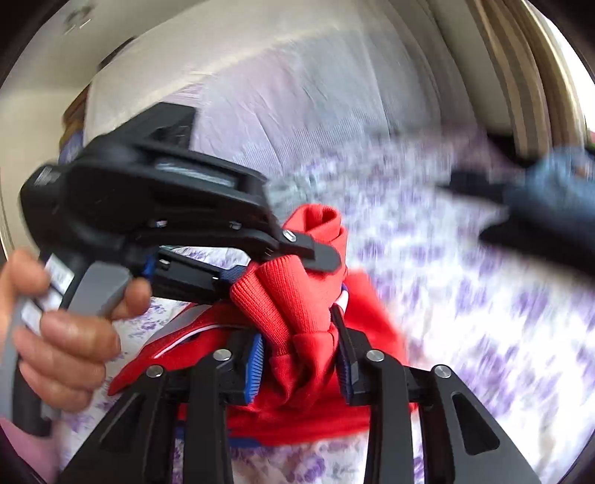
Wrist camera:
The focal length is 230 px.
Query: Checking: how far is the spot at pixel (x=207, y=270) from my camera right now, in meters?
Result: 0.146 meters
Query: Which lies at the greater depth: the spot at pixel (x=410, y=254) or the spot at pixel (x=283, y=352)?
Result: the spot at pixel (x=410, y=254)
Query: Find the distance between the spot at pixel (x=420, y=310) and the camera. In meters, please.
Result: 0.168 meters
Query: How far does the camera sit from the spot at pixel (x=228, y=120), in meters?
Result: 0.790 meters
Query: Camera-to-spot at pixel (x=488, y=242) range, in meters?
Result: 0.220 meters
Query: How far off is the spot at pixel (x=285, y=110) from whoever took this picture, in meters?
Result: 0.764 meters
